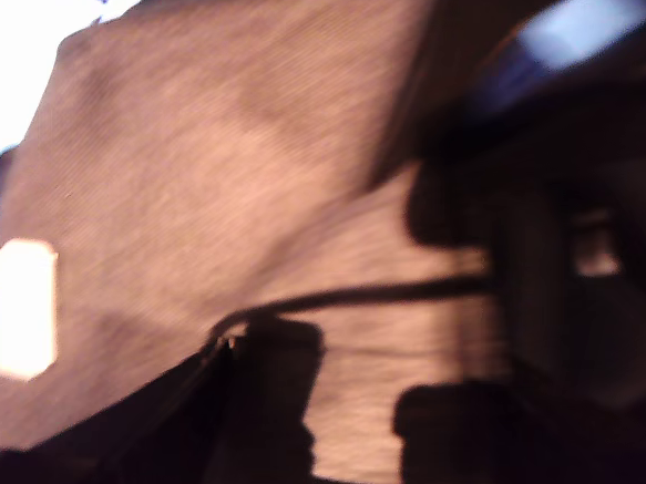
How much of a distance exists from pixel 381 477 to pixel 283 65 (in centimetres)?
9.6

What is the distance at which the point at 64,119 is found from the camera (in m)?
0.16

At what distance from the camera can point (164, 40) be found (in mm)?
142

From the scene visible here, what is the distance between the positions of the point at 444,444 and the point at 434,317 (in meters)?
0.02

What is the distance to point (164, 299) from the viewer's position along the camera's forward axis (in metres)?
0.14

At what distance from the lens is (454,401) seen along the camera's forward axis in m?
0.09

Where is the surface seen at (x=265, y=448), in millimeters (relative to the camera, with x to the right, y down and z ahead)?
(-11, 41, 99)

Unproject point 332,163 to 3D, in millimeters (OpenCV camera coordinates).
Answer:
(2, -18, 117)

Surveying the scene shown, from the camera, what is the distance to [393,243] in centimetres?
9.7

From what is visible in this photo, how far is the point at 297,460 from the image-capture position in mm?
96

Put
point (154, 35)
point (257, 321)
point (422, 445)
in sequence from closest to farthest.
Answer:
1. point (422, 445)
2. point (257, 321)
3. point (154, 35)

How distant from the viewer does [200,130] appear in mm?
137

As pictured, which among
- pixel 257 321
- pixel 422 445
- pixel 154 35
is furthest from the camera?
pixel 154 35

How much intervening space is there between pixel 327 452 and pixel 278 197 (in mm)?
60

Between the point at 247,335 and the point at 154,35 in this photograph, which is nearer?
the point at 247,335

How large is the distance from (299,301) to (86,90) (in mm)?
103

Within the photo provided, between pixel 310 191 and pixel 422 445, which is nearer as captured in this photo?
pixel 422 445

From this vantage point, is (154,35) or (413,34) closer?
(413,34)

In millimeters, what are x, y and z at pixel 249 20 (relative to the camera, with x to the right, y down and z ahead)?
(-19, -58, 131)

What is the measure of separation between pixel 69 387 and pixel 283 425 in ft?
0.27

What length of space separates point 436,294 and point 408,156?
1.17 inches

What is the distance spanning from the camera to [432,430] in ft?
0.29

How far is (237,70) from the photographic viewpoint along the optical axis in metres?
0.13
